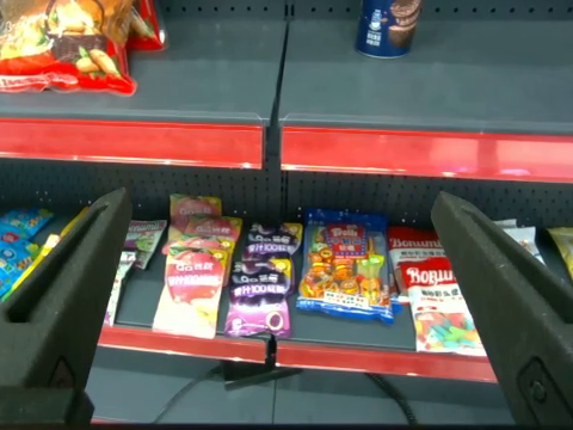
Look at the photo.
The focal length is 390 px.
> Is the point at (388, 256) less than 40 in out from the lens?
Yes.
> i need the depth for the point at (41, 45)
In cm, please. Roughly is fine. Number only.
40
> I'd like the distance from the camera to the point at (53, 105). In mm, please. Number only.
386
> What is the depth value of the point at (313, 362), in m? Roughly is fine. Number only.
0.64
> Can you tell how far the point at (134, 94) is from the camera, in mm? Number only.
404
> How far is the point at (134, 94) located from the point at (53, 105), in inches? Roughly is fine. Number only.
3
